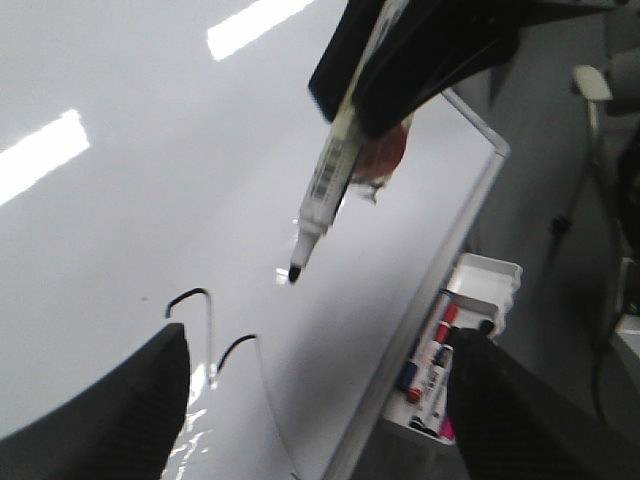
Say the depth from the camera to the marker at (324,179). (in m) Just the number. 0.182
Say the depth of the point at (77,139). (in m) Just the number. 0.340
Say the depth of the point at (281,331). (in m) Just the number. 0.369
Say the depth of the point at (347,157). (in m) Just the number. 0.182
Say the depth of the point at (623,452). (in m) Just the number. 0.068
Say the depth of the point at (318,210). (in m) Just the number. 0.182
